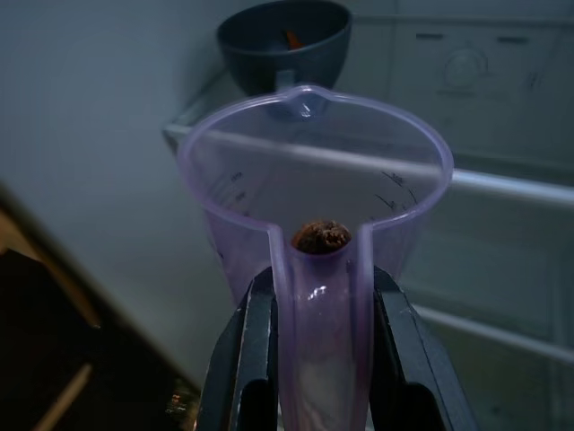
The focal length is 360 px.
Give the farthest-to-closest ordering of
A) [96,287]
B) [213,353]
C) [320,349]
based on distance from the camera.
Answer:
[96,287], [320,349], [213,353]

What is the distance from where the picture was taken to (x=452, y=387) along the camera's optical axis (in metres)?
0.064

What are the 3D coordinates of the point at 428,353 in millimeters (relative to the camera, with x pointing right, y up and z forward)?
(27, -27, 69)

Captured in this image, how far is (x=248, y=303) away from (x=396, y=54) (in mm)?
461

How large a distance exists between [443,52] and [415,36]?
39mm

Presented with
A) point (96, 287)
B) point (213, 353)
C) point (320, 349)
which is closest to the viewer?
point (213, 353)

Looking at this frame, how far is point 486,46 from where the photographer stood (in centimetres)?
41.6

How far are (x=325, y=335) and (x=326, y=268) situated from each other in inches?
0.69

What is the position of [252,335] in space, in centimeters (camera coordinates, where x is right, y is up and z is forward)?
(-0.7, -2.5, 7.2)

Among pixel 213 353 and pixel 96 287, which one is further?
pixel 96 287

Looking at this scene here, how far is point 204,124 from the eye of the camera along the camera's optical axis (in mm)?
137

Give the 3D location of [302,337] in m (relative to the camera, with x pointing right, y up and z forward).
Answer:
(0.004, -0.031, 0.091)

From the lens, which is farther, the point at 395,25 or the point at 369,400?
the point at 395,25

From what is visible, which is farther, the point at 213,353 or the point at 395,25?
the point at 395,25

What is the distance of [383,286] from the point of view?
8.2 cm

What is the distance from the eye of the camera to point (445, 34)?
0.423 metres

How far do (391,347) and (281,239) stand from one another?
0.131 ft

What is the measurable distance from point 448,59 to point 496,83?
0.064 metres

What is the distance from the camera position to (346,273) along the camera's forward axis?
95mm

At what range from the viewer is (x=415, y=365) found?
66 millimetres

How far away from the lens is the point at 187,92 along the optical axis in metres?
0.354

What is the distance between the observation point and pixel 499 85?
1.440 ft
